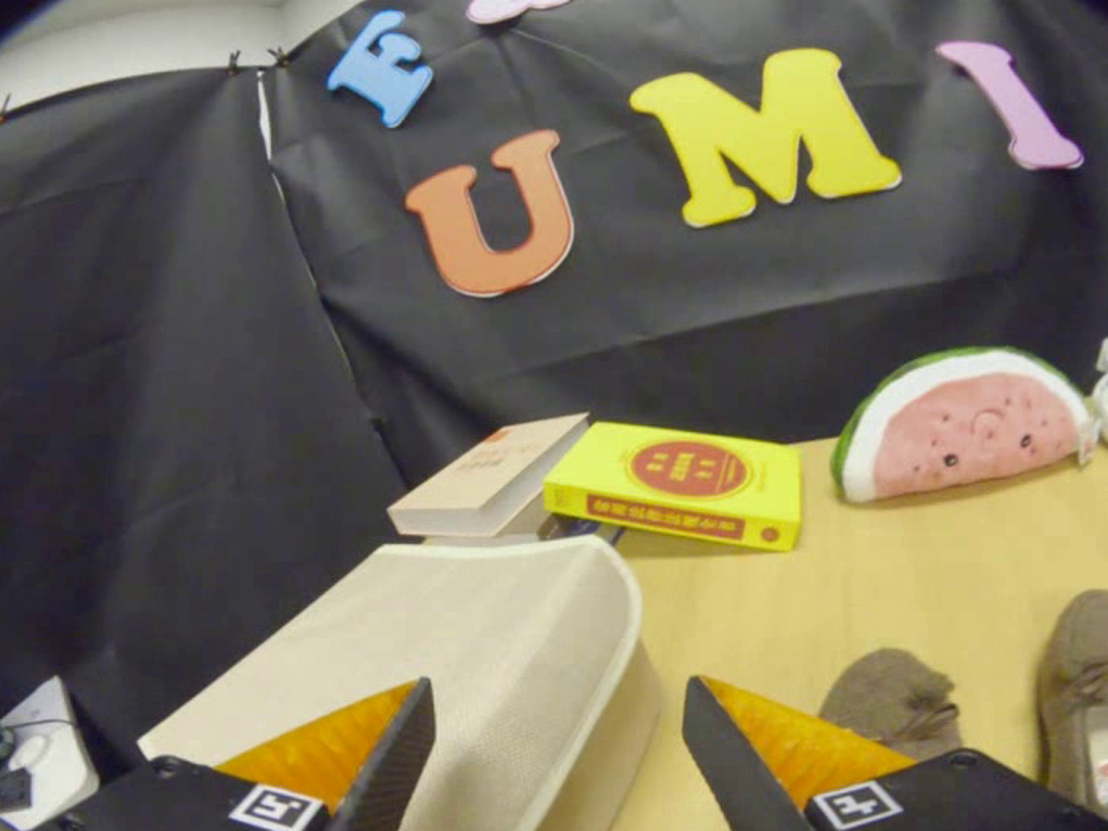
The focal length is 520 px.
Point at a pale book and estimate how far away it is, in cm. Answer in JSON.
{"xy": [488, 479], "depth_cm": 58.8}
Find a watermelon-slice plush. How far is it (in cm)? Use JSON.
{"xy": [958, 426], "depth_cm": 39.7}
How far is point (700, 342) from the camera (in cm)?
79.2
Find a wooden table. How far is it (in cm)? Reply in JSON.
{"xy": [974, 575], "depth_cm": 31.1}
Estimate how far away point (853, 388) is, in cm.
71.6
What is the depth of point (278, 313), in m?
0.940
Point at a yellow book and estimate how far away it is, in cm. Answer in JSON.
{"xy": [679, 484], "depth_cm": 50.2}
